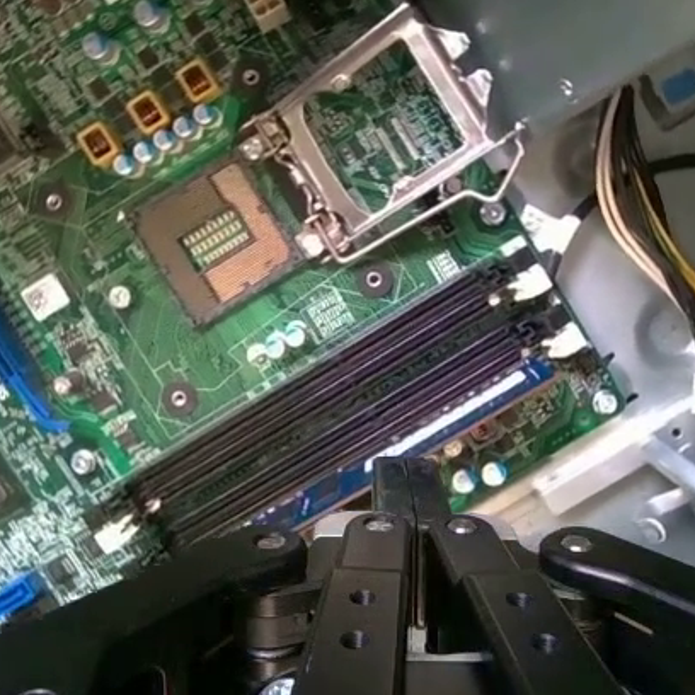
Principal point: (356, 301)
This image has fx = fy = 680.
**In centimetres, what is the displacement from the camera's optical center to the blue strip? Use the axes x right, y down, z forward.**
2.2, 3.7, 19.4

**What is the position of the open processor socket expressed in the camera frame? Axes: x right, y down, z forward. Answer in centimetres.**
-4.6, -2.2, 21.5

